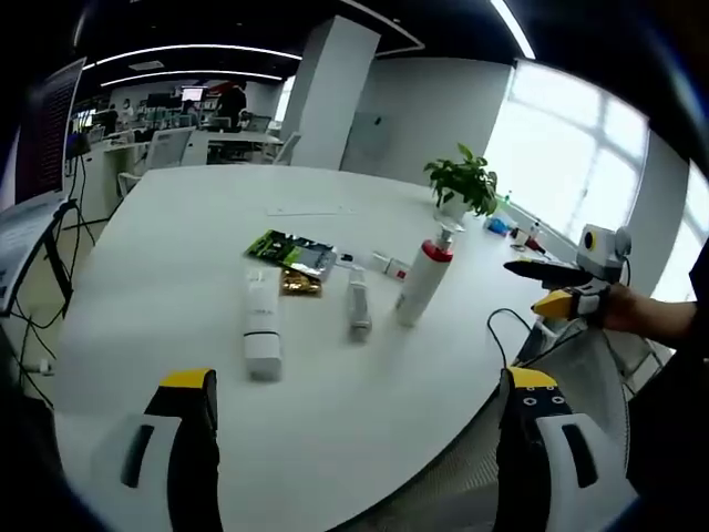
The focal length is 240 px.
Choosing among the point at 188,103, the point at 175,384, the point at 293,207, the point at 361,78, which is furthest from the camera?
the point at 188,103

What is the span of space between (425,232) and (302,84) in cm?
288.8

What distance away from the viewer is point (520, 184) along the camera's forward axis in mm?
1938

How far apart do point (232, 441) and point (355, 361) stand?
0.17 meters

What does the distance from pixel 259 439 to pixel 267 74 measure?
6.35 meters

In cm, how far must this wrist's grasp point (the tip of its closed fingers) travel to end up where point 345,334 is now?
18.6

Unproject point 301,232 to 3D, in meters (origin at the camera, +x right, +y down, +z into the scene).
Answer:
(-0.129, -0.075, 0.515)

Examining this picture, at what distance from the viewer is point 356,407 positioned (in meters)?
0.22

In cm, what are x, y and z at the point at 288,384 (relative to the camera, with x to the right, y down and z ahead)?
(-7.6, 12.8, 22.1)

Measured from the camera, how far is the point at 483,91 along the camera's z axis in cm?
191.8

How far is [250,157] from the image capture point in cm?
279.9

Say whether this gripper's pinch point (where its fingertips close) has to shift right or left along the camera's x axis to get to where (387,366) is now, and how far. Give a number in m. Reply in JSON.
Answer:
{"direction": "right", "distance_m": 0.038}

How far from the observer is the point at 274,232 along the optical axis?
0.47 meters

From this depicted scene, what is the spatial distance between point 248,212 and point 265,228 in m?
0.10

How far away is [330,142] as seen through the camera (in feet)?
9.26

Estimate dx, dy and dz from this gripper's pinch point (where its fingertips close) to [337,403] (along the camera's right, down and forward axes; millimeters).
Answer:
(-21, 97, 93)

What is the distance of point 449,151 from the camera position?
2.47m

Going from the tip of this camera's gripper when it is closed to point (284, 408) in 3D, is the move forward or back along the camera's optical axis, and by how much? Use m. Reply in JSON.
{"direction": "forward", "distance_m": 0.071}

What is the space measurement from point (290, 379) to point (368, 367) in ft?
0.31

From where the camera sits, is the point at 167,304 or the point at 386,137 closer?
the point at 167,304

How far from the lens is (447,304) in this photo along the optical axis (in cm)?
42.9

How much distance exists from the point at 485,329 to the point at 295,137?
195.3cm

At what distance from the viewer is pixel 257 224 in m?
0.49

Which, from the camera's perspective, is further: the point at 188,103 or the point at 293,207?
the point at 188,103

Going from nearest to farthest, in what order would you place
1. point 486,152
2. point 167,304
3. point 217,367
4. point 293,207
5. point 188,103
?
1. point 217,367
2. point 167,304
3. point 293,207
4. point 486,152
5. point 188,103

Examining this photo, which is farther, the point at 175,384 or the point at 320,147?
the point at 320,147

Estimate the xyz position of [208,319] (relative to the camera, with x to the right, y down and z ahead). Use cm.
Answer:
(-19.4, 7.0, 25.2)
